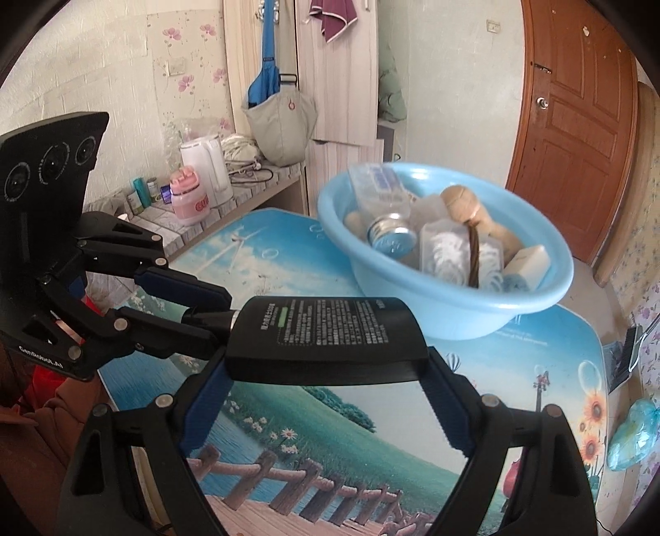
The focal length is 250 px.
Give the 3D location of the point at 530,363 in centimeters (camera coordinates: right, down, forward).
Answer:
(19.7, 8.2, 17.6)

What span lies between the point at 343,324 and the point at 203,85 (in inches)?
48.86

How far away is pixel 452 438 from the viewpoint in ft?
0.212

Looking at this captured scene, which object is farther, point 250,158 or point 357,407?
point 250,158

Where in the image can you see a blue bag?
[633,436]

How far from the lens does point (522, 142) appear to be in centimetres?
96.5

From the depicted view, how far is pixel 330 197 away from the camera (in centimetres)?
21.2

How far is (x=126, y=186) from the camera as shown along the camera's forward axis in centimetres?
68.9

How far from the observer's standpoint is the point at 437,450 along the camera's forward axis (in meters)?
0.136

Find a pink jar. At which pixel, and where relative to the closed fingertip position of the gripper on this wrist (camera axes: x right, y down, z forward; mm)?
(188,198), offset (-367, -247, 443)

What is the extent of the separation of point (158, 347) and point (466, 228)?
0.193 meters

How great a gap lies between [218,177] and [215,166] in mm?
35

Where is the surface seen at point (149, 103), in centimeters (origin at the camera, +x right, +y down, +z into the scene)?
(-68.3, -67.3, 61.4)

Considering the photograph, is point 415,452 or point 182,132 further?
point 182,132

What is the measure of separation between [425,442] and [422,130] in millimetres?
1586

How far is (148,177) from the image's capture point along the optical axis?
0.758 m

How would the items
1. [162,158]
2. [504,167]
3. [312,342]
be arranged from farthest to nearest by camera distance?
[504,167] > [162,158] > [312,342]

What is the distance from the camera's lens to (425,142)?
130.1cm

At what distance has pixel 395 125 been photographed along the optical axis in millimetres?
1221

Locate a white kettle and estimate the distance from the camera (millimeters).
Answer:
(206, 172), 603 millimeters
